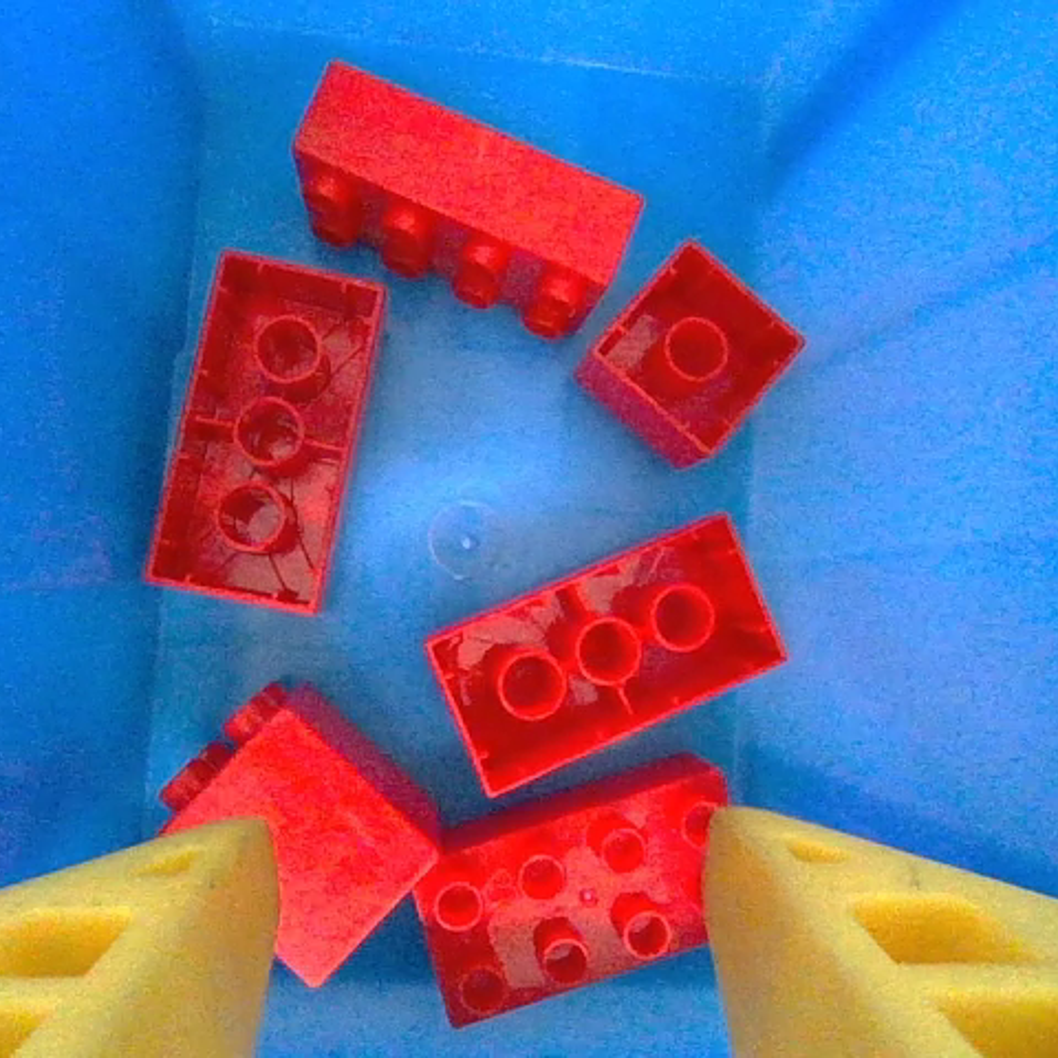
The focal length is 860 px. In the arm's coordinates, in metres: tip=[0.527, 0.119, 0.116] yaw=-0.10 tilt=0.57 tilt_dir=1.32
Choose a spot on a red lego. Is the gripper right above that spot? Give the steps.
Red lego: pixel (408, 177)
Where the gripper would land: (450, 750)
Offset right in the image ≈ -0.008 m
Offset up in the image ≈ 0.107 m
Image right, in the arm's axes = (cos(yaw), sin(yaw)) = (cos(-0.10), sin(-0.10)) = (0.995, -0.100)
Image up, in the arm's axes = (-sin(yaw), cos(yaw)) = (0.100, 0.995)
Move = offset right × image right + offset up × image up = -0.008 × (0.995, -0.100) + 0.107 × (0.100, 0.995) = (0.003, 0.107) m
Goal = tip + move = (0.527, 0.119) + (0.003, 0.107) = (0.530, 0.226) m
Distance to move = √(0.003² + 0.107²) = 0.107 m
Lined up (within 0.02 m)? 0.107 ≥ 0.02, so no
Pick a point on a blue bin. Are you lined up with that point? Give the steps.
Blue bin: pixel (18, 186)
Where the gripper would land: (450, 750)
Offset right in the image ≈ -0.056 m
Offset up in the image ≈ 0.080 m
Image right, in the arm's axes = (cos(yaw), sin(yaw)) = (cos(-0.10), sin(-0.10)) = (0.995, -0.100)
Image up, in the arm's axes = (-sin(yaw), cos(yaw)) = (0.100, 0.995)
Move = offset right × image right + offset up × image up = -0.056 × (0.995, -0.100) + 0.080 × (0.100, 0.995) = (-0.048, 0.085) m
Goal = tip + move = (0.527, 0.119) + (-0.048, 0.085) = (0.479, 0.204) m
Distance to move = √((-0.048)² + 0.085²) = 0.098 m
Lined up (within 0.02 m)? 0.098 ≥ 0.02, so no
